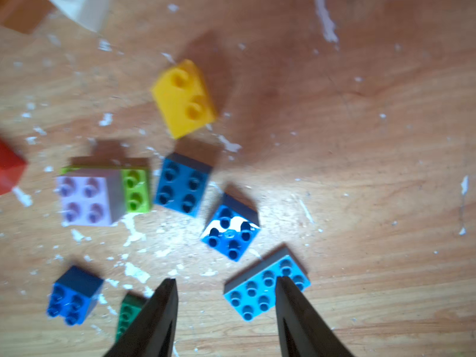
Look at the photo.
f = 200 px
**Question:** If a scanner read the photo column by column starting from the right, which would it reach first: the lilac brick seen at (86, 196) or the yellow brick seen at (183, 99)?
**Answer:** the yellow brick

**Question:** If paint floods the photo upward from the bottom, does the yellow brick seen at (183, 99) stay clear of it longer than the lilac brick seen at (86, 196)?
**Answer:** yes

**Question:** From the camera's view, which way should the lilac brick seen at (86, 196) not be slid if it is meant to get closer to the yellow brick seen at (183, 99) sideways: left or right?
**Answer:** left

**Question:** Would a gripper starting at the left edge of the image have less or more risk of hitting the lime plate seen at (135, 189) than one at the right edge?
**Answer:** more

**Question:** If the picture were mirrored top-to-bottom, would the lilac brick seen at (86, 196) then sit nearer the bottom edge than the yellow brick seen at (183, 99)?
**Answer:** no

